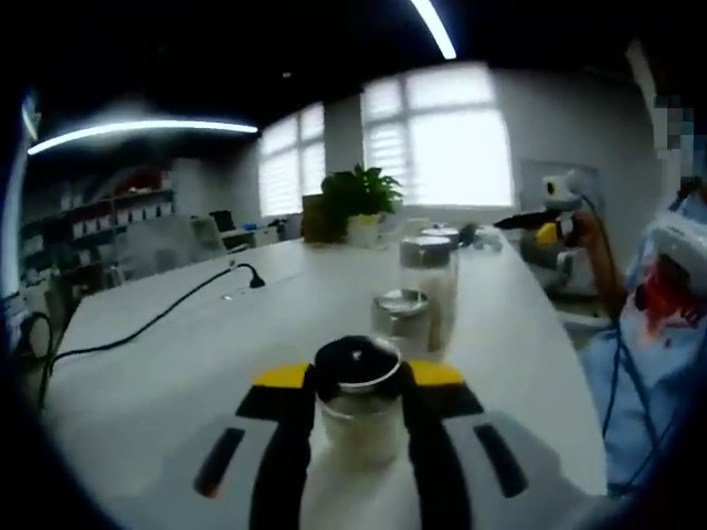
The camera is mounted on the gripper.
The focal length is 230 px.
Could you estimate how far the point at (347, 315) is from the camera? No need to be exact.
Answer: about 352 mm
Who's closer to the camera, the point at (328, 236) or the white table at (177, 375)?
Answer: the white table at (177, 375)
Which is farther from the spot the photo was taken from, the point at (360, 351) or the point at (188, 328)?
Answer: the point at (188, 328)
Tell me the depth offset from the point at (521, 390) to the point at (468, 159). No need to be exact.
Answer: about 1968 mm
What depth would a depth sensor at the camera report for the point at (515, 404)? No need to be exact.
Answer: about 138 mm
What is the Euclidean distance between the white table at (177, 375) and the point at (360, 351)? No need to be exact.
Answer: about 239 mm
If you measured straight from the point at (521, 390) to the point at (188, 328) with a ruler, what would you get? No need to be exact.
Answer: about 459 mm
